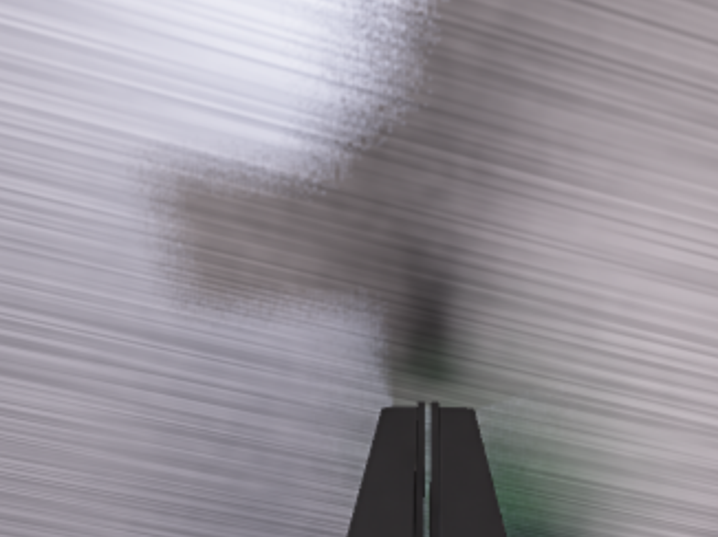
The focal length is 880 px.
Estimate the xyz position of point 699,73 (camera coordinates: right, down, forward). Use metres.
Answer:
(0.042, -0.024, 0.105)

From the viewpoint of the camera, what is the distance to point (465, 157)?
0.380ft

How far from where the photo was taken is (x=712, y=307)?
5.12 inches

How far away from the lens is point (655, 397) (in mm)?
145

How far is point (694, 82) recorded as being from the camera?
4.16 inches

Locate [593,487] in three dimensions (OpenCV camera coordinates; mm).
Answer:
(44, 41, 162)

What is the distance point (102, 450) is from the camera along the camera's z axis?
0.165 metres

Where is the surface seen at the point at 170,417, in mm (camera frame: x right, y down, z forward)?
(-33, 26, 157)

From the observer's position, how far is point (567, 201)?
0.391 feet

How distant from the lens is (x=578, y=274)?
0.128 meters

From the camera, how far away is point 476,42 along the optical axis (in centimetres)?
10.5

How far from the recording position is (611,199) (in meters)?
0.118
